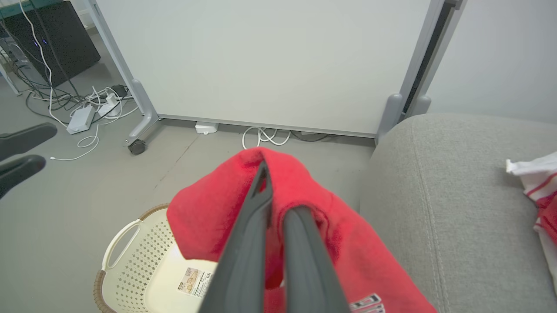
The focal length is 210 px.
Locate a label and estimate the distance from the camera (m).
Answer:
(193, 281), 0.514 m

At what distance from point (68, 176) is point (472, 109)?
1.476 metres

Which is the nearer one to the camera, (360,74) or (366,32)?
(366,32)

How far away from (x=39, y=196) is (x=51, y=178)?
92 mm

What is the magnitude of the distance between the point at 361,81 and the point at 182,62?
1.988 feet

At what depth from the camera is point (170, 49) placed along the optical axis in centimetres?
71.8

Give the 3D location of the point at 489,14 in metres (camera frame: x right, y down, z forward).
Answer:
(0.493, -0.325, 0.456)

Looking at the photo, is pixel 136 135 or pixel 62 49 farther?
pixel 62 49

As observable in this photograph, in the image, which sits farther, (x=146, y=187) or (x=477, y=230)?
(x=146, y=187)

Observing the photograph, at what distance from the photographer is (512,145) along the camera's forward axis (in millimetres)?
298

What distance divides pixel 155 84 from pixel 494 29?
1.070 meters

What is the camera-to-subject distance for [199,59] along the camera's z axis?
2.355 feet

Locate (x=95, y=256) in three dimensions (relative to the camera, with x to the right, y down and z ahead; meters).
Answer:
(-0.528, 0.295, 0.592)

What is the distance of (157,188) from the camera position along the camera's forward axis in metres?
0.752

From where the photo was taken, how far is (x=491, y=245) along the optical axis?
20.7 centimetres

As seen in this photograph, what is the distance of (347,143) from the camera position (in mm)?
858

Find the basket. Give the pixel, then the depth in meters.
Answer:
[131,261], 0.469 meters

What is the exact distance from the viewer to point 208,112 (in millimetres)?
883

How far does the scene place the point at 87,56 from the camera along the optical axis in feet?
5.541
